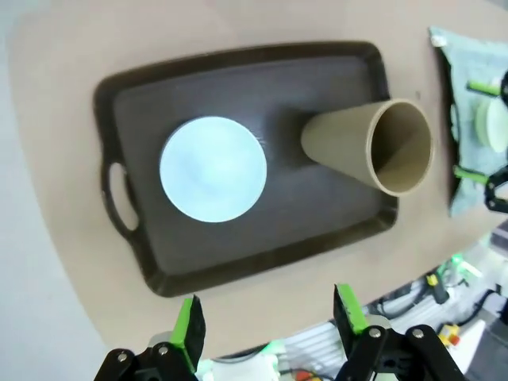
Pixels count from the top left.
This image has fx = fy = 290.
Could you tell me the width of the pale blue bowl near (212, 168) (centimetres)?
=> ~12.0 cm
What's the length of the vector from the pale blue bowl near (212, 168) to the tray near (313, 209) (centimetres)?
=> ~18.9 cm
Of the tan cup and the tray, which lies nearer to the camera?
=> the tan cup
